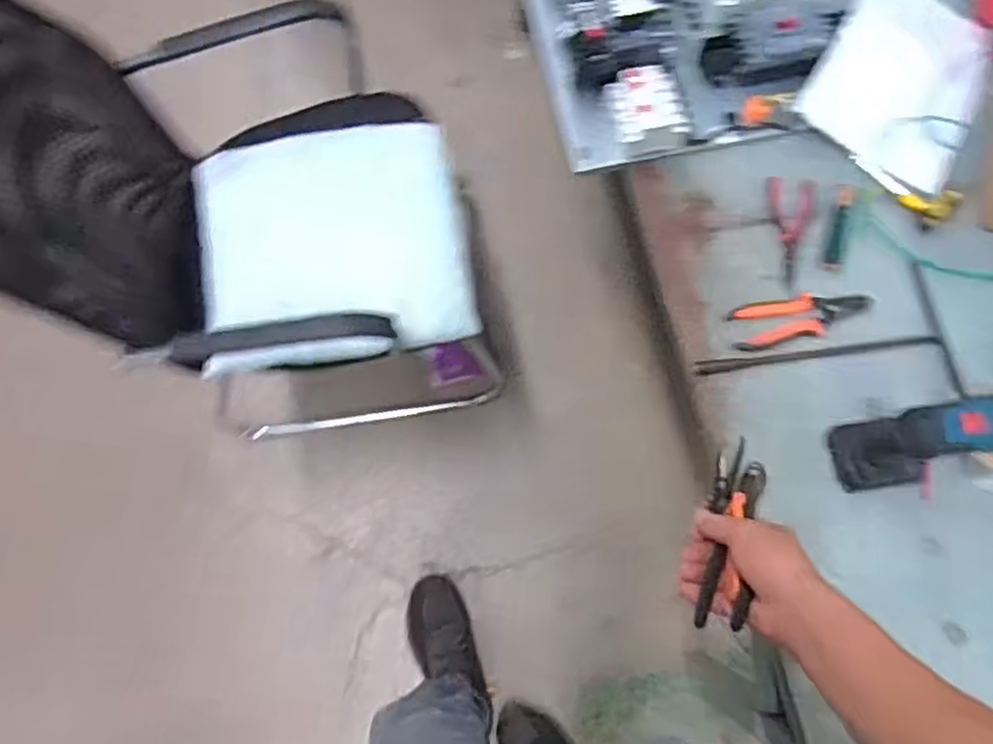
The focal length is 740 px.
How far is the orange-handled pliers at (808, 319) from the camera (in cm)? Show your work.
Edge pixels: (737, 341), (869, 308)
Physical size across the view ≈ 16.4 cm
Size in pixels = √((869 − 737)² + (341 − 308)²) = 136 px
Distance from the camera = focal length × physical size / size in pixels = 740 × 16.4 / 136 = 89.2 cm
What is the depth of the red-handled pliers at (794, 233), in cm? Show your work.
Edge pixels: (782, 181), (782, 283)
Physical size across the view ≈ 12.9 cm
Size in pixels = 283 − 181 = 102 px
Distance from the camera = focal length × physical size / size in pixels = 740 × 12.9 / 102 = 93.6 cm
